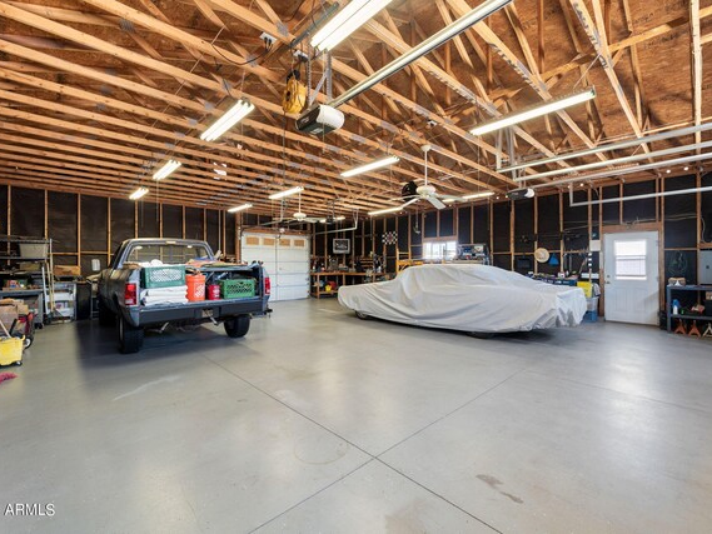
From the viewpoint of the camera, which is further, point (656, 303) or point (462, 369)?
point (656, 303)

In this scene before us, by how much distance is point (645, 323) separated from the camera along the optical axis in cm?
697

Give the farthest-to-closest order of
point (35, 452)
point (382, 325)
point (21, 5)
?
1. point (382, 325)
2. point (21, 5)
3. point (35, 452)

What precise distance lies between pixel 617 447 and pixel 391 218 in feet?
36.5

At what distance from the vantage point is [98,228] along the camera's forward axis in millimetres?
9125

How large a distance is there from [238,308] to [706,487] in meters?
4.62

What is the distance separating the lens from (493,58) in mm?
4039

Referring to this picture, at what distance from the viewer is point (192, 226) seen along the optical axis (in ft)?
35.2

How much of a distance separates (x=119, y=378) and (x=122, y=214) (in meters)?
7.89

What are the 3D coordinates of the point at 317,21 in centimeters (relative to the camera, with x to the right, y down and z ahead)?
(-30, -191, 246)

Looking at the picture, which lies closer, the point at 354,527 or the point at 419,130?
the point at 354,527

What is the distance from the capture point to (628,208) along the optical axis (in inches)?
289

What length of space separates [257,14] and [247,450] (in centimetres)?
364

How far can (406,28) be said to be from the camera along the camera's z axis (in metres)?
3.66

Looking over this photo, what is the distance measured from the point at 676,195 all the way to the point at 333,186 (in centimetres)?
790

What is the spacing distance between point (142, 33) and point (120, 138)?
2.12 metres

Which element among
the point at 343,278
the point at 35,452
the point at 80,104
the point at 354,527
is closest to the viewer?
the point at 354,527

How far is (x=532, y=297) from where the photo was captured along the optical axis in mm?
4826

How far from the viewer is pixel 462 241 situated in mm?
10467

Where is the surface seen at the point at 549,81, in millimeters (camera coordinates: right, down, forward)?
(2365, -2248, 3731)

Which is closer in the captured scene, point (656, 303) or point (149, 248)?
point (656, 303)

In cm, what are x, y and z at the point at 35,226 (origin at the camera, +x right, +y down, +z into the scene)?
(-807, -101, 818)

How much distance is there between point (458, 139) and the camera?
6.35 metres
